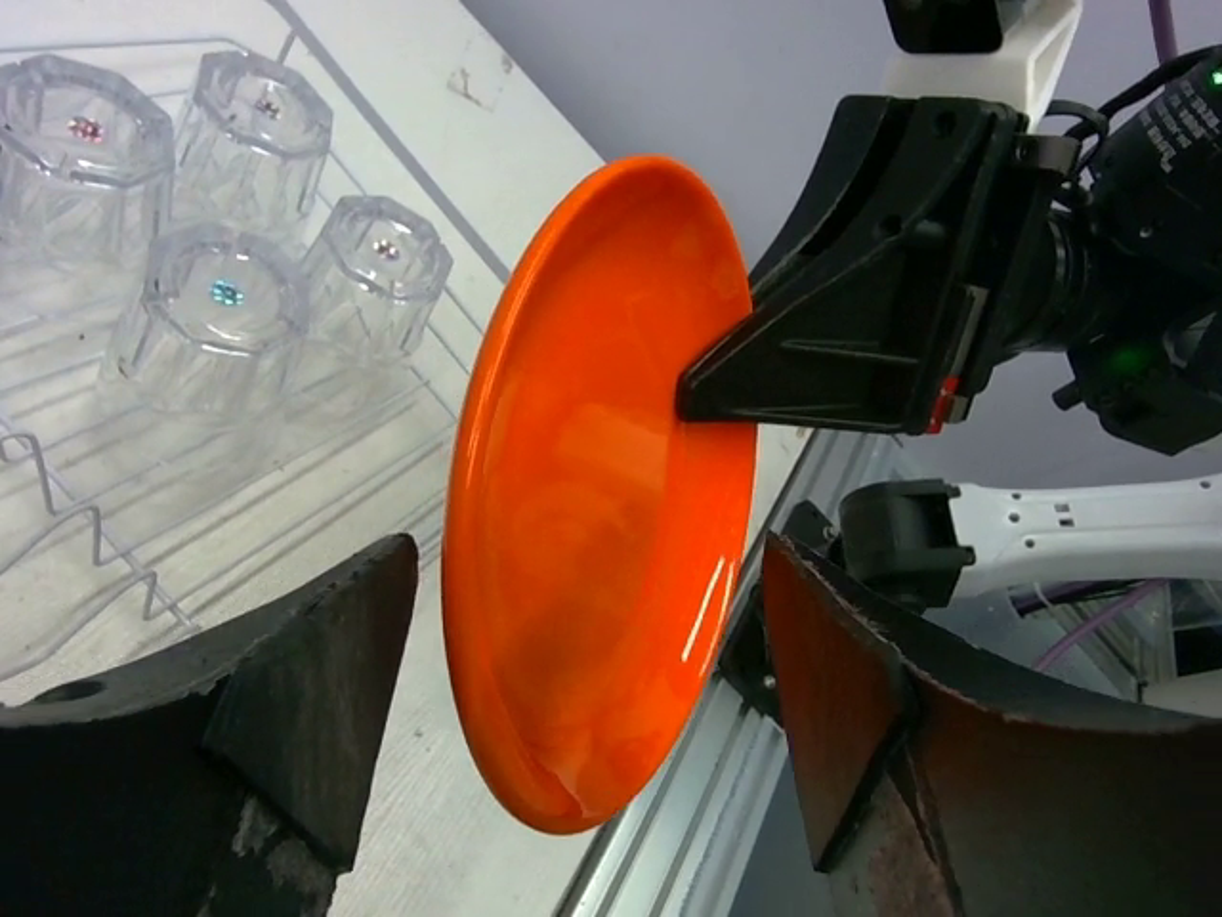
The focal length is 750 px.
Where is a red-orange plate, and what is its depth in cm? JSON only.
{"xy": [596, 511], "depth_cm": 18.7}
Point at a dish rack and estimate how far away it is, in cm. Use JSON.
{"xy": [121, 562], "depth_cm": 33.9}
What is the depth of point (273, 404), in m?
0.40
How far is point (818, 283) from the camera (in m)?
0.22
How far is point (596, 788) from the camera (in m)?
0.17
